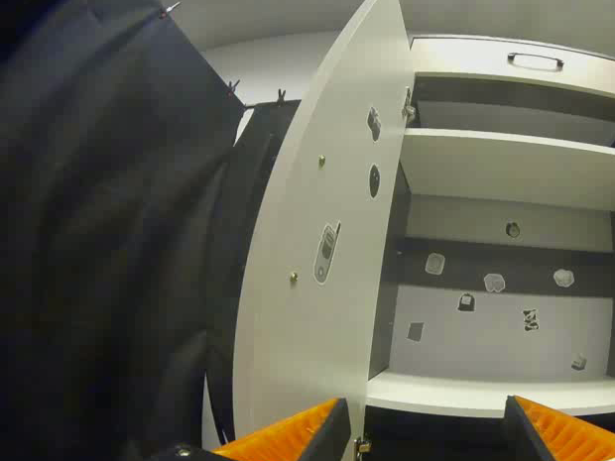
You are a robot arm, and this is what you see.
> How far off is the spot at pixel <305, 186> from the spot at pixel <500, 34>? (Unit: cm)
Just about 210.3 cm.
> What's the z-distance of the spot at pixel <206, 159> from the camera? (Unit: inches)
Somewhere near 38.9 in.
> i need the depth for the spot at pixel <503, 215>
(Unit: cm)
Its depth is about 57.3 cm.
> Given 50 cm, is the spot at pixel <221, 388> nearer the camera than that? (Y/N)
N
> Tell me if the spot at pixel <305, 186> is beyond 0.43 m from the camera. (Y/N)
N
